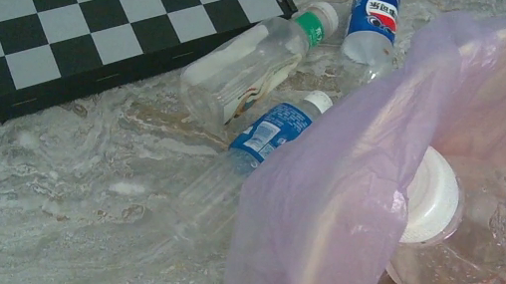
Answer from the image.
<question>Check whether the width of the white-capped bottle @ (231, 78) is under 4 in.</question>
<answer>yes</answer>
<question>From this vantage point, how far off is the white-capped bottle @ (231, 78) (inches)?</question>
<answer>~14.5 in</answer>
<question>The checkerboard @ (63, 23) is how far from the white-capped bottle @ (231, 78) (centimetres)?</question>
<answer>~18.3 cm</answer>
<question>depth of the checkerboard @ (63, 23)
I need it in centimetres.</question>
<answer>~38.7 cm</answer>
